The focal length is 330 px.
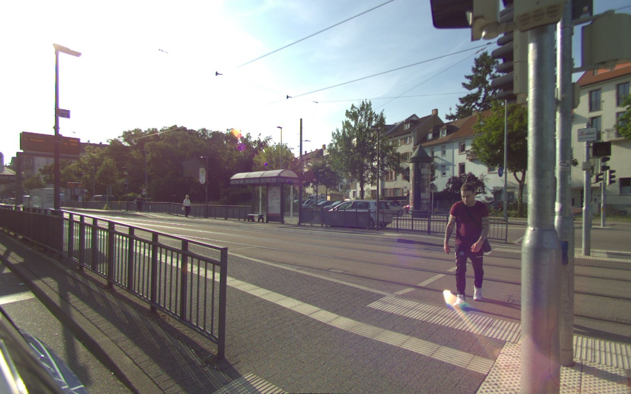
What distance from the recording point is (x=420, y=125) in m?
55.6

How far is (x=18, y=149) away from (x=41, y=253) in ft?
19.7

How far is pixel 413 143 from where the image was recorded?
54.8 metres

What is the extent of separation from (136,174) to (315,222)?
43.7m

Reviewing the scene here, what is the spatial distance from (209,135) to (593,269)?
1766 inches

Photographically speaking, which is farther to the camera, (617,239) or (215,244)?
(617,239)

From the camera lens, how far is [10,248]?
8.70m

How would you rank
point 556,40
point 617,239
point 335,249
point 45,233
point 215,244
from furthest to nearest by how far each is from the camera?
point 617,239 → point 215,244 → point 335,249 → point 45,233 → point 556,40

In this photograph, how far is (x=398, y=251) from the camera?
933 cm

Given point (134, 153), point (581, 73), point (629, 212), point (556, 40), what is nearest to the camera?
point (556, 40)

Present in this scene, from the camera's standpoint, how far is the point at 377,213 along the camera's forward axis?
15.0m

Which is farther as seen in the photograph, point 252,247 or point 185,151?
point 185,151

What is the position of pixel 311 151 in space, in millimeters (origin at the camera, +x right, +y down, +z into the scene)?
(71, -4647, 35387)

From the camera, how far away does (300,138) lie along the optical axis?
4000 centimetres

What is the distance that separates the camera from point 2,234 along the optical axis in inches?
447

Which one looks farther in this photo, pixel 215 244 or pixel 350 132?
pixel 350 132

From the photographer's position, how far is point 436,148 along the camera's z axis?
50.4 metres

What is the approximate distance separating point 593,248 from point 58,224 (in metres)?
14.2

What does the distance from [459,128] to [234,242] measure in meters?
46.0

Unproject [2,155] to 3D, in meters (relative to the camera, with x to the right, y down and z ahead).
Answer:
(-16.92, -2.14, 18.02)

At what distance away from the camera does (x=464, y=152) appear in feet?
151

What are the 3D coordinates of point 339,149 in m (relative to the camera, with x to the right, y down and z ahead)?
(4.47, -6.84, 49.98)

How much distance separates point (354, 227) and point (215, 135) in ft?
111
